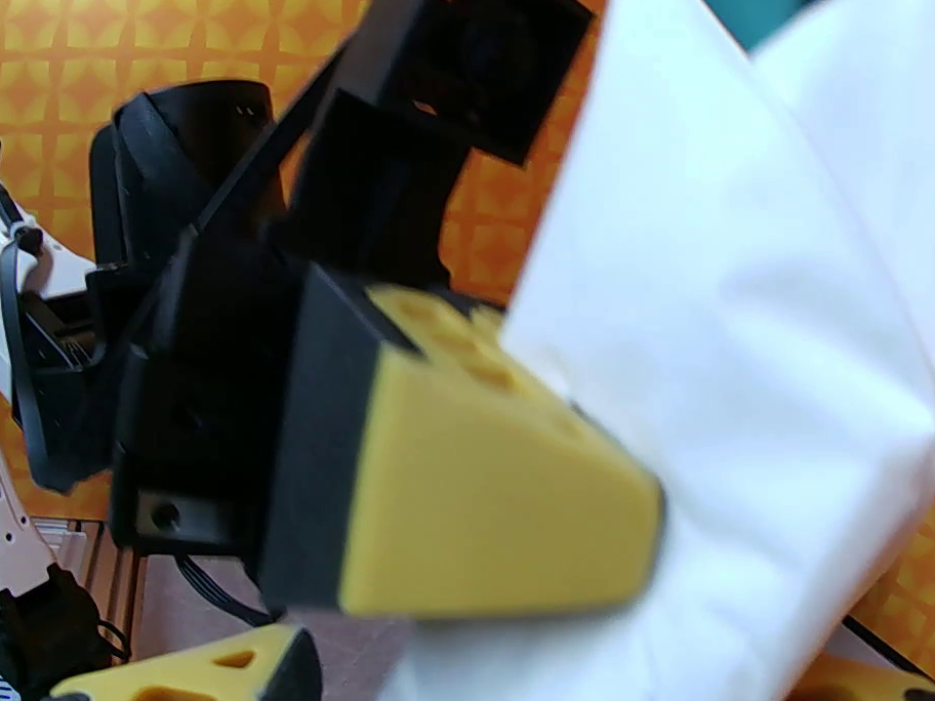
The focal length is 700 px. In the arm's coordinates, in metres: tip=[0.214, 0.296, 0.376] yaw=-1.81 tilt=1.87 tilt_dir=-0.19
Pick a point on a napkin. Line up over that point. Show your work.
Napkin: pixel (753, 279)
Going straight down, the gripper lands at: (498, 641)
Error right in the image: about 0.018 m
Error up in the image: about -0.015 m, ignoring height (the point only appears above the landing spot because of the viewpoint)
Image right, in the arm's axes = (cos(yaw), sin(yaw)) = (cos(-1.81), sin(-1.81)) = (-0.237, -0.972)
Image up, in the arm's axes = (-sin(yaw), cos(yaw)) = (0.972, -0.237)
Move = error right * image right + error up * image up = 0.018 * (-0.237, -0.972) + (-0.015) * (0.972, -0.237) = (-0.019, -0.014) m
Target = tip + move = (0.214, 0.296) + (-0.019, -0.014) = (0.195, 0.282) m
Length of the move = sqrt((-0.019)^2 + (-0.014)^2) = 0.024 m
Lined up before moving (within 0.02 m)? 0.024 >= 0.02, so no
